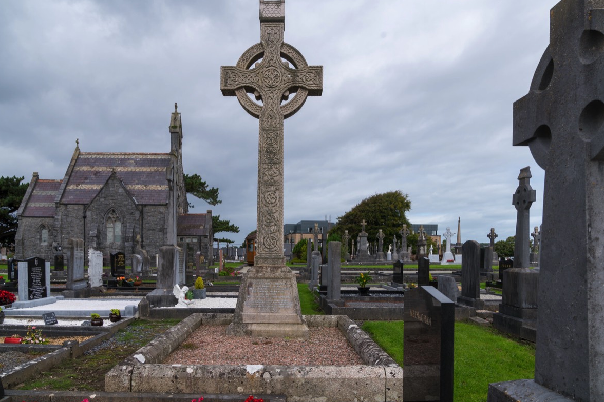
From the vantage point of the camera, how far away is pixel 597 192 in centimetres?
197

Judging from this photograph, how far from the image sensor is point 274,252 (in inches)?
257

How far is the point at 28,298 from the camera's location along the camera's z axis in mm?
10989

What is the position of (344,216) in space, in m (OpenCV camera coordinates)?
(6.53, 2.41, 58.12)

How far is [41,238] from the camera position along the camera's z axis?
37.1 metres

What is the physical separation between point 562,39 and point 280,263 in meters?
5.12

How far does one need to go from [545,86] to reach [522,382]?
193 cm

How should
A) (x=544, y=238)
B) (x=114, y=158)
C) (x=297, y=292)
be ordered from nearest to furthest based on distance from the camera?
(x=544, y=238) → (x=297, y=292) → (x=114, y=158)

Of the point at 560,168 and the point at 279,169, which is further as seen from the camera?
the point at 279,169

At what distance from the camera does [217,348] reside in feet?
17.6

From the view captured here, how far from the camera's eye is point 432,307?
2.64m

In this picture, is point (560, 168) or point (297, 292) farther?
point (297, 292)

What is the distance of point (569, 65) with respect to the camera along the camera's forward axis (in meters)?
2.17

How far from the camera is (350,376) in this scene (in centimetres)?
380

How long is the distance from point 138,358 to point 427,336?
3.11 m

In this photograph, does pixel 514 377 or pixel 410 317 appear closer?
pixel 410 317

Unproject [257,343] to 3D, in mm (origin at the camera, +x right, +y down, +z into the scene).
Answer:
(-672, 2149, 5677)

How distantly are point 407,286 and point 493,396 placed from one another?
1201 cm

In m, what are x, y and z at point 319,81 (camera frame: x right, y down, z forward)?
(0.31, -2.19, 6.85)

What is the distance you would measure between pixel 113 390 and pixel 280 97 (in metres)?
5.14

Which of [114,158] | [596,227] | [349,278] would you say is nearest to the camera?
[596,227]

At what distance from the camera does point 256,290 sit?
6.30 m

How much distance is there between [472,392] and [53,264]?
40527 mm
